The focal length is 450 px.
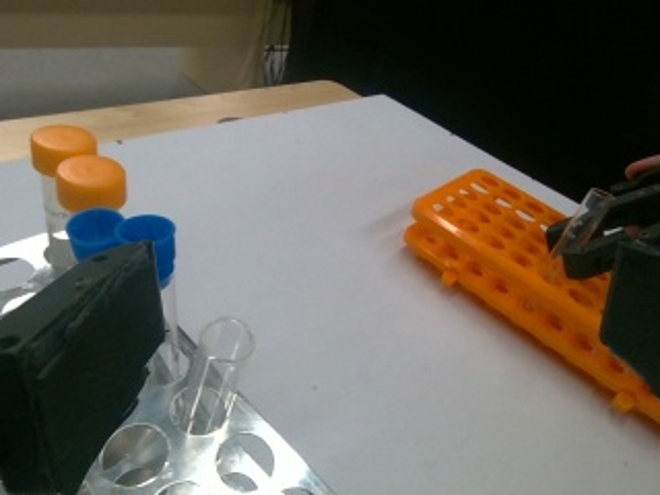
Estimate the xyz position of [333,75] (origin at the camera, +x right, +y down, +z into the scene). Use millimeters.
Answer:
(11, -576, 1495)

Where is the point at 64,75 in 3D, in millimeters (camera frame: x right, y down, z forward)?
(-1135, -739, 1915)

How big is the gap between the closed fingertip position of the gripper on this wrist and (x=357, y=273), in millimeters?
228

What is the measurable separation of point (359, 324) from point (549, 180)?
0.972 metres

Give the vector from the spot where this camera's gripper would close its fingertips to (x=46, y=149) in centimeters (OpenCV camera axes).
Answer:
(-10.7, -3.5, 4.1)

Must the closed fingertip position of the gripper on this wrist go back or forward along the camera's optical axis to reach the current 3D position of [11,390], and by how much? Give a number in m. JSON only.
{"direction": "back", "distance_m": 0.055}

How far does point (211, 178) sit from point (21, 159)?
14.3 cm

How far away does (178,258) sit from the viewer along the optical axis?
0.306m

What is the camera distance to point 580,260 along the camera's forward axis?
0.929 ft

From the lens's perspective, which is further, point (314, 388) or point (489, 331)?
point (489, 331)

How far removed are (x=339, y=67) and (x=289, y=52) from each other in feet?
0.575

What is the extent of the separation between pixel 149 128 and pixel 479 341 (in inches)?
15.05

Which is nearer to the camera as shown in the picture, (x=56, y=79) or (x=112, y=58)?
(x=56, y=79)

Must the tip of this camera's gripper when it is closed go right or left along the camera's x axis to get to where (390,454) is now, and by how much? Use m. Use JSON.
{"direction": "right", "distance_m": 0.021}

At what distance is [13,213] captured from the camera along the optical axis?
0.301 m

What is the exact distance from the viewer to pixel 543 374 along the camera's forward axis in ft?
0.996

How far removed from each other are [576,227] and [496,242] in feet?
0.186

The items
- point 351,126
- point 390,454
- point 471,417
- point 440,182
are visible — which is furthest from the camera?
point 351,126

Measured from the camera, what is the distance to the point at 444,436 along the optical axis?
24.9cm

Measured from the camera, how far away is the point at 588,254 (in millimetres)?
281

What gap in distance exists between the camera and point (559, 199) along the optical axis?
1.700 feet

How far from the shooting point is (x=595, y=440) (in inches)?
10.67

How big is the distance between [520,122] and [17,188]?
109.3 centimetres

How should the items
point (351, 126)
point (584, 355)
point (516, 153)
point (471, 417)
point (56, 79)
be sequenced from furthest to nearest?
point (56, 79)
point (516, 153)
point (351, 126)
point (584, 355)
point (471, 417)

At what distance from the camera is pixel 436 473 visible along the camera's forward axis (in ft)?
0.759

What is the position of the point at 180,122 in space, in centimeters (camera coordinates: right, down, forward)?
(-16.5, -13.8, 49.5)

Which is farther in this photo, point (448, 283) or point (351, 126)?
point (351, 126)
